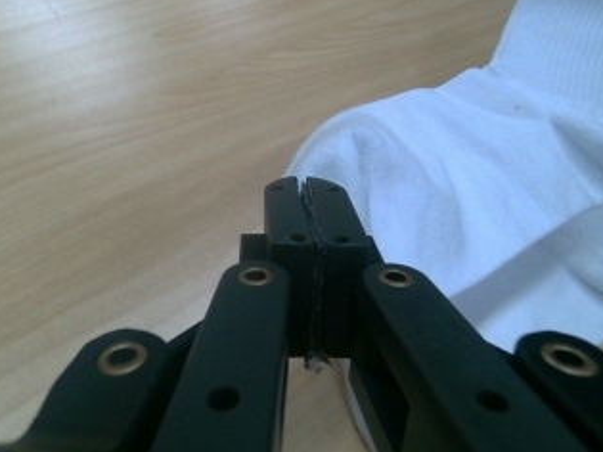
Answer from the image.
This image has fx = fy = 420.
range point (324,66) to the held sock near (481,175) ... 0.15 metres
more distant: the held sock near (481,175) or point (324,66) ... point (324,66)
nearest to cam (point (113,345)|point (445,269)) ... point (113,345)
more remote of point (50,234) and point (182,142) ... point (182,142)
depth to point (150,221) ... 0.20 metres
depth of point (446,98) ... 0.20 metres
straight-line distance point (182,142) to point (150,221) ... 0.05 metres
